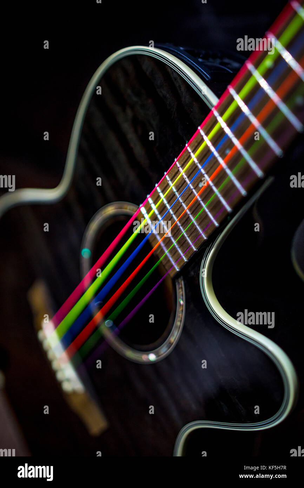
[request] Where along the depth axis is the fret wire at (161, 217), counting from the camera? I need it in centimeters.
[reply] The depth is 37.0cm.
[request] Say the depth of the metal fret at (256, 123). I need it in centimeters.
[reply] The metal fret at (256, 123) sits about 29.1cm away.
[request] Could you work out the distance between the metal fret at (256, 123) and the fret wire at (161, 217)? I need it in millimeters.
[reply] About 106mm.
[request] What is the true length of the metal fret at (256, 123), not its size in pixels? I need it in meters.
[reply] 0.049m or so.
